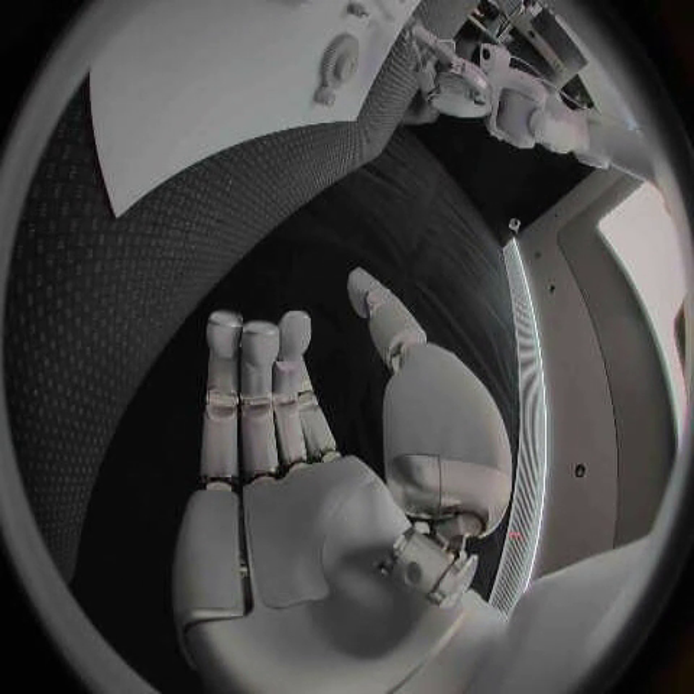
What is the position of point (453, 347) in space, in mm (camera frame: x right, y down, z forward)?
(545, 5, 861)

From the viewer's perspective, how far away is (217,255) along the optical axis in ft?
0.680

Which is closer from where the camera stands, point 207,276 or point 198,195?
point 198,195

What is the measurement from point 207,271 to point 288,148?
16.3 centimetres

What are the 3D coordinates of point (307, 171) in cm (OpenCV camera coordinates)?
(-5.8, -24.0, 28.1)

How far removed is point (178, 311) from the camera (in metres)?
0.186

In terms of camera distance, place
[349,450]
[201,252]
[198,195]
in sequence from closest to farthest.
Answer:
[198,195] → [201,252] → [349,450]

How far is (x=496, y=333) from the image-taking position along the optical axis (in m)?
1.179

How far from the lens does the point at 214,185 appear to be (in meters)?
0.136

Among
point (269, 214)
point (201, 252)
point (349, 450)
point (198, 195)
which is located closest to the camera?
point (198, 195)

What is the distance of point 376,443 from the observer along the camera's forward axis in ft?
1.891

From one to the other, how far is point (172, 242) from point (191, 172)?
0.053 meters

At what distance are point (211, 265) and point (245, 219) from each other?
0.212 ft

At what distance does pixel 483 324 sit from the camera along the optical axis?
1111 millimetres

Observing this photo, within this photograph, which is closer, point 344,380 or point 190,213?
point 190,213

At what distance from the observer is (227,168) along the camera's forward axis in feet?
0.448

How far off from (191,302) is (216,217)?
0.096 meters

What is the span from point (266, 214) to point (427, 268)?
3.181 ft

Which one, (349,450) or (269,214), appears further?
(349,450)

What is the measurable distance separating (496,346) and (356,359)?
1147 millimetres

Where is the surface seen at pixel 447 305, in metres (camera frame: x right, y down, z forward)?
(0.581, -0.178, 0.969)

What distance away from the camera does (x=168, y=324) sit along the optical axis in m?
0.178

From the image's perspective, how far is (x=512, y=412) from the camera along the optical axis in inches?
39.24
